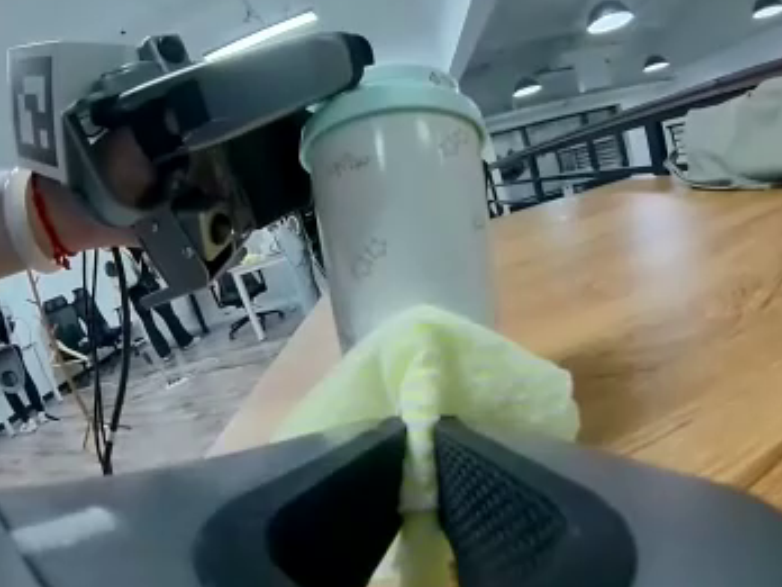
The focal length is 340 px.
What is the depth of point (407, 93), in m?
0.130
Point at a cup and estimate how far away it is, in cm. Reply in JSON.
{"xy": [389, 154], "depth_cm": 13.0}
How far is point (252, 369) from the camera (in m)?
2.639
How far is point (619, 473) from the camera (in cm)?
6.3
